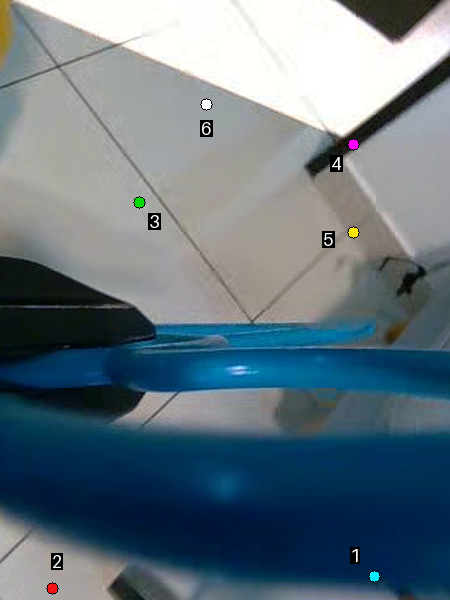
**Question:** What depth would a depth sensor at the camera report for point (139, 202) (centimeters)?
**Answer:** 86.8

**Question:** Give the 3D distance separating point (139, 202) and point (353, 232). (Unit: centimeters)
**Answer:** 49.6

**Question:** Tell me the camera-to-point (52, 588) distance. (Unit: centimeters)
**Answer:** 63.0

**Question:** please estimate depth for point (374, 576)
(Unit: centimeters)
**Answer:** 5.4

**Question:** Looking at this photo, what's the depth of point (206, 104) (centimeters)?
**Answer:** 100.3

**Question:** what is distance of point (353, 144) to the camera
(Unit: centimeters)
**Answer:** 100.8

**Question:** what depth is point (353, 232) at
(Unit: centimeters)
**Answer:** 110.6

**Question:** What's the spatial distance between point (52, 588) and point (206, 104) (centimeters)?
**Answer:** 88.3

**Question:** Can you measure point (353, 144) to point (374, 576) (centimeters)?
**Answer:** 104.3

